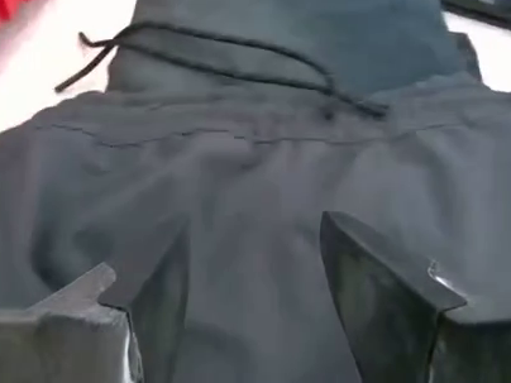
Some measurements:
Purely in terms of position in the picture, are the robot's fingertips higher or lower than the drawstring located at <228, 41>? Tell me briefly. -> In the picture, the robot's fingertips appear lower than the drawstring located at <228, 41>.
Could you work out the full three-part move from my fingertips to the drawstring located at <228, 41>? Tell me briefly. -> 3 millimetres to the left, 34 millimetres up and 211 millimetres forward.
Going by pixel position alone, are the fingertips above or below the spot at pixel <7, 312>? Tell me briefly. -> In the picture, the fingertips are above the spot at pixel <7, 312>.
